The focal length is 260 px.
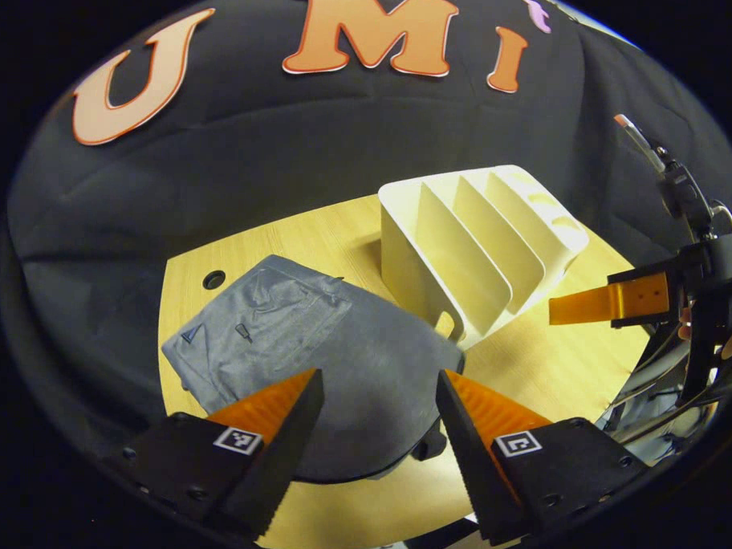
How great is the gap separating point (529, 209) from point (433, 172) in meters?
0.37

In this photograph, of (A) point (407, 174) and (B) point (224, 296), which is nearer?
(B) point (224, 296)

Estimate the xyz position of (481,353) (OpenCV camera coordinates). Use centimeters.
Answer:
(17.7, 14.0, 35.1)

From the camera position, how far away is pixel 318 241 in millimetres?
565

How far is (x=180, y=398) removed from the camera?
1.020ft

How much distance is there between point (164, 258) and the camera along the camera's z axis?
52.3 centimetres

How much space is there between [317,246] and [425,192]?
27.2 cm

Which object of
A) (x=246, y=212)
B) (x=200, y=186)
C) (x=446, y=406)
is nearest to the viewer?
(x=446, y=406)

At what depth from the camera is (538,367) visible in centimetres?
32.5

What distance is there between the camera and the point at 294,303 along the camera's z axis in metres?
0.39

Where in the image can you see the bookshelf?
[476, 254]

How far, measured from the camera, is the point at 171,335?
391mm

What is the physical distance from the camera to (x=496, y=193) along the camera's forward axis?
465 millimetres

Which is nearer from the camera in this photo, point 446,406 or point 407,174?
point 446,406

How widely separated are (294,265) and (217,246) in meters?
0.28

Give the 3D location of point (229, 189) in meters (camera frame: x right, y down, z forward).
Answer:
(-0.302, -0.210, 0.477)

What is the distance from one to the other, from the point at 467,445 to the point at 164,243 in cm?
70.1

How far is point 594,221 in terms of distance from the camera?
92.5cm
